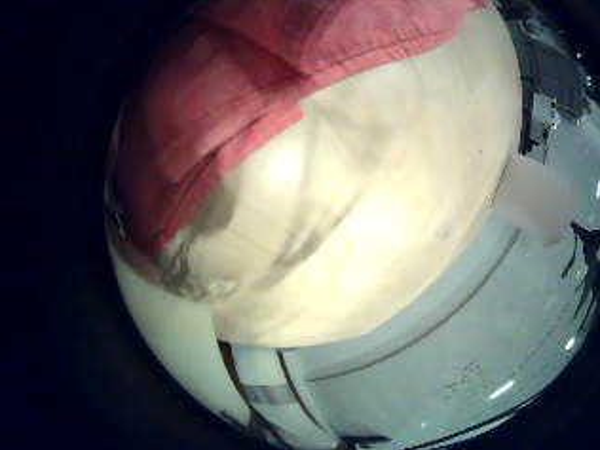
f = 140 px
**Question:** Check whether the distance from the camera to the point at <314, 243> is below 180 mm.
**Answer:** yes

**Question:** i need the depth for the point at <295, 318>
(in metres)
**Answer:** 0.152 m

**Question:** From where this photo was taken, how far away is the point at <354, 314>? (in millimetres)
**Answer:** 193 mm

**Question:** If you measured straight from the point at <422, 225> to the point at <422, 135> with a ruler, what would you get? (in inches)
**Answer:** 3.3 in

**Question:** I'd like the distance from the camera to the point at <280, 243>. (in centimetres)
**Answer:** 8.3 cm

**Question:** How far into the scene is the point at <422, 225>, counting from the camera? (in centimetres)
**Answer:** 9.7 cm

